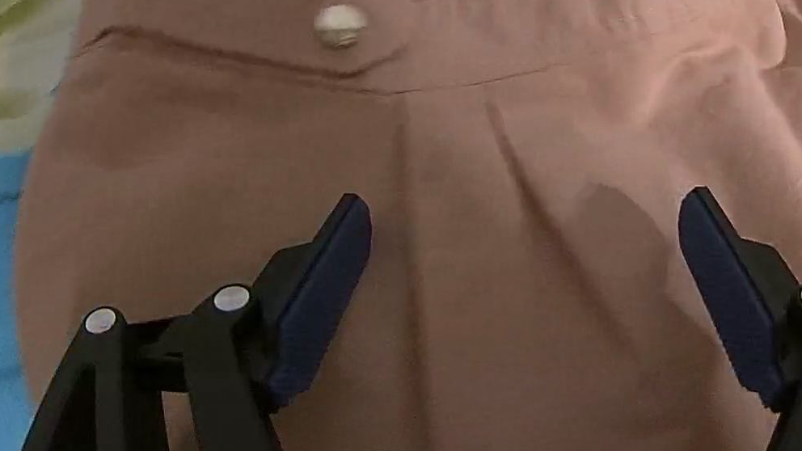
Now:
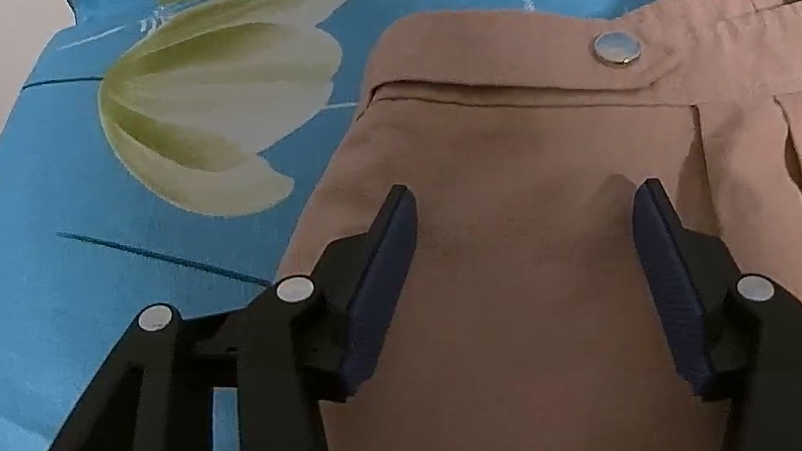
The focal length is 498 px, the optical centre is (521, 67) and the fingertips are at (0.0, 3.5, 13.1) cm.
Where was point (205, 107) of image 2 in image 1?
[14, 67]
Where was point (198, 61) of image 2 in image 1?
[7, 30]
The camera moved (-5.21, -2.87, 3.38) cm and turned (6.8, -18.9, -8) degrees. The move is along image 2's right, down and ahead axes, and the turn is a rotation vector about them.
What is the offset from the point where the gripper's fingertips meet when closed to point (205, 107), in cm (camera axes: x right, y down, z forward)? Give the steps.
In image 1: (14, 67)
Lens distortion: too large to triangulate
Depth by eye ≈ 20.1 cm
Right of the camera ≈ -14.9 cm
Down from the camera ≈ 1.9 cm
Offset = (right, down, depth) - fingertips = (-14.9, 1.9, 20.1) - (0.0, 3.5, 13.1) = (-14.9, -1.6, 7.0) cm
If I closed now, would that point be between the fingertips? no
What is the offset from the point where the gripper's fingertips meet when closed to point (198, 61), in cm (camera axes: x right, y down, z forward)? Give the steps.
In image 1: (7, 30)
Lens distortion: too large to triangulate
Depth by eye ≈ 22.0 cm
Right of the camera ≈ -16.8 cm
Down from the camera ≈ -0.3 cm
Offset = (right, down, depth) - fingertips = (-16.8, -0.3, 22.0) - (0.0, 3.5, 13.1) = (-16.8, -3.8, 8.9) cm
If I closed now, would that point be between the fingertips? no
